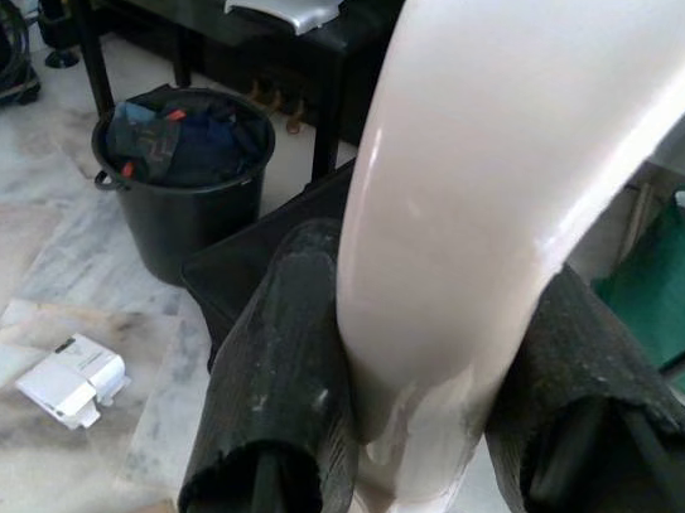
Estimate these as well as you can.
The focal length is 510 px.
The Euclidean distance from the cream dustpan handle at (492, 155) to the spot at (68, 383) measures 82.1 cm.
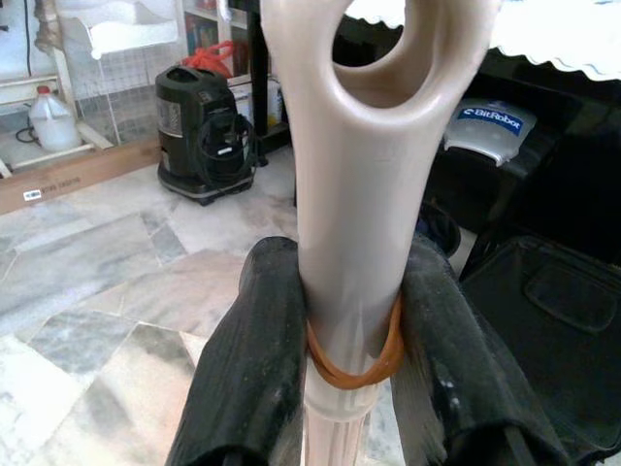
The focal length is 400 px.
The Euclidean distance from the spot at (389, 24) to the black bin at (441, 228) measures 51.5 cm.
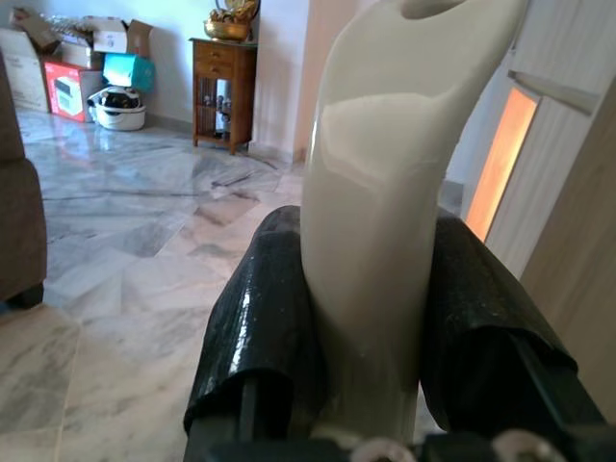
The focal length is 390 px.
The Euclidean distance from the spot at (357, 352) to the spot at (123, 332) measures 116.7 cm.
